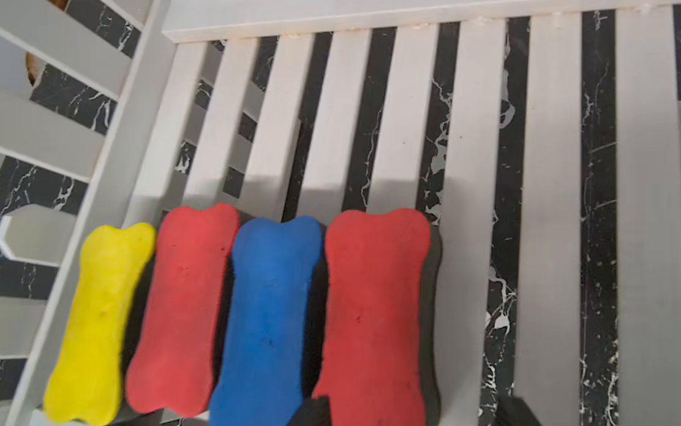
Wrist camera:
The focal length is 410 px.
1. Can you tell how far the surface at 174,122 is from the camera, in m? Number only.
0.229
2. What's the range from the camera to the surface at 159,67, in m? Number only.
0.236
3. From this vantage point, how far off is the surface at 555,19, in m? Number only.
0.153
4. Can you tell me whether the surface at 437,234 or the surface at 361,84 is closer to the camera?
surface at 437,234
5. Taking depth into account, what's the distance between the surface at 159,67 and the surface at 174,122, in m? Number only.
0.032
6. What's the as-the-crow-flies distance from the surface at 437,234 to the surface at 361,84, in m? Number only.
0.081
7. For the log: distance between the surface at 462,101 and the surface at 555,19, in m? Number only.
0.050
